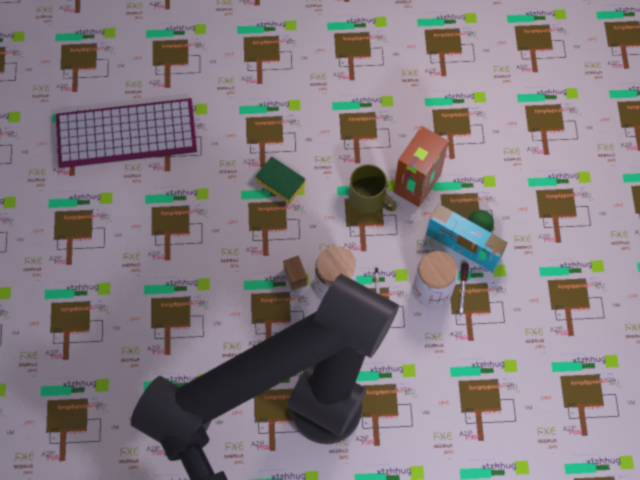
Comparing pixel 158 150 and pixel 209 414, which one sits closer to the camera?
pixel 209 414

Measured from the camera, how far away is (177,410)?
2.097m

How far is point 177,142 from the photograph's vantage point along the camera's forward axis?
2.542m

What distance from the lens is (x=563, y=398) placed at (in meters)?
2.347

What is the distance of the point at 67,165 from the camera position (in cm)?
252.7

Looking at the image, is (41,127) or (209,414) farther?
(41,127)

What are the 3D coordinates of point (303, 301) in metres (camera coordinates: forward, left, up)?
(2.424, 0.034, -0.128)

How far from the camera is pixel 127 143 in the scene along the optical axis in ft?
8.337

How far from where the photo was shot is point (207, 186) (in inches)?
99.28

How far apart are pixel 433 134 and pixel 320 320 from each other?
1.836ft

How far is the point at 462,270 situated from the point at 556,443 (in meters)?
0.400

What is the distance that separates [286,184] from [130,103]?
0.410 meters

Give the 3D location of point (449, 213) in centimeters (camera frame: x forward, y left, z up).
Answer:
(240.2, -26.6, 5.5)

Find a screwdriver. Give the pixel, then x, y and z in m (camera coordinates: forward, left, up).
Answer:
[463,279], at (2.427, -0.298, -0.082)

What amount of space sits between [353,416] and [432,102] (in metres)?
0.749

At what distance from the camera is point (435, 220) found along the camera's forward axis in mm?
2396

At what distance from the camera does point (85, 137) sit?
254.6 cm

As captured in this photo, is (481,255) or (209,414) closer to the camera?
(209,414)
